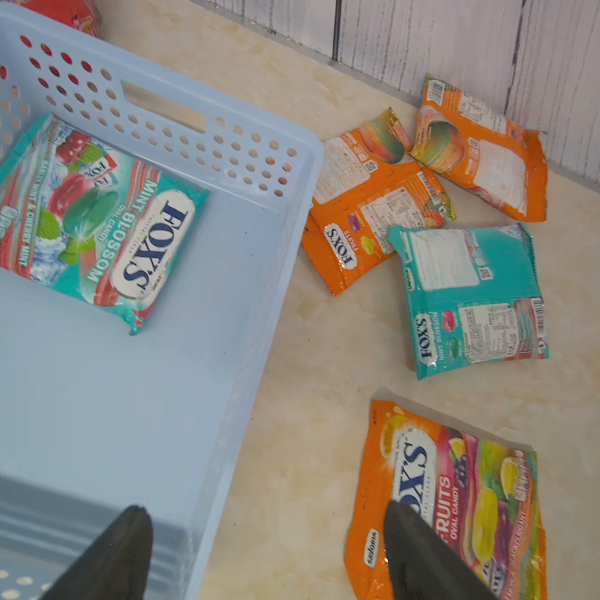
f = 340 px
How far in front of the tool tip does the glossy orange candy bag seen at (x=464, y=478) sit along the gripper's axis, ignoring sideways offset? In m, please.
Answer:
About 0.130 m.
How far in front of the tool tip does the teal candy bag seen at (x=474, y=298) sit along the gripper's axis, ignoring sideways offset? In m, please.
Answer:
About 0.223 m.
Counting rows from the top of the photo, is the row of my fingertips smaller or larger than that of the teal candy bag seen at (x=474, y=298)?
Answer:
Larger.
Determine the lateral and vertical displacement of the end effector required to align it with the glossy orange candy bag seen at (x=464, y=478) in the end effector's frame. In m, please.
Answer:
Right 0.157 m, then down 0.142 m.
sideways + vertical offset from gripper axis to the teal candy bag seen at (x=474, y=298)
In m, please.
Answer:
Right 0.186 m, then down 0.034 m.
